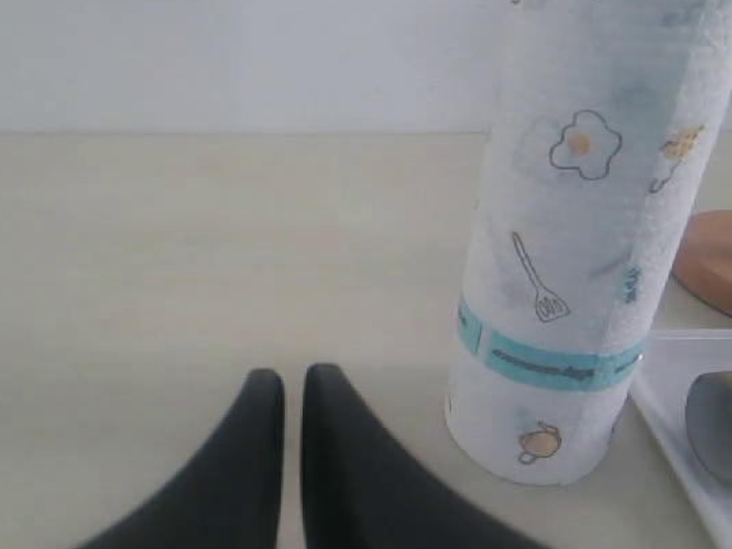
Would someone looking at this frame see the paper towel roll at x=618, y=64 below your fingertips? no
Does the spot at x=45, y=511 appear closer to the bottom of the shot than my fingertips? yes
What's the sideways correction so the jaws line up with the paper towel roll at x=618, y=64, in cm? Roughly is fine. 10 cm to the right
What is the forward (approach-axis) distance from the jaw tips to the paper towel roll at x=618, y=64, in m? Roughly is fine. 0.13 m
